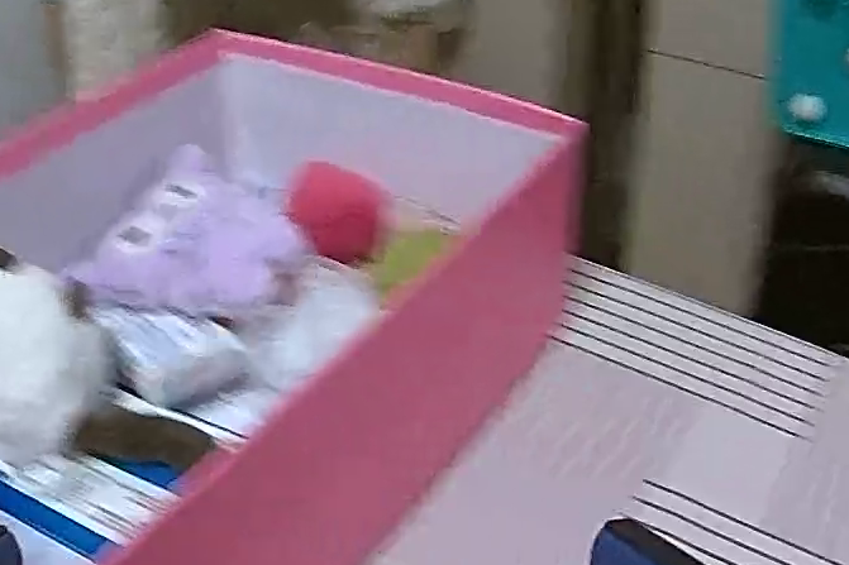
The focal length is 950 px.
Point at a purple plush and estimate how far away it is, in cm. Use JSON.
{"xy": [203, 242], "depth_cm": 39.8}
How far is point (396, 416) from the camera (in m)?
0.31
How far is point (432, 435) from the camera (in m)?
0.34
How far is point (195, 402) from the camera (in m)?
0.40
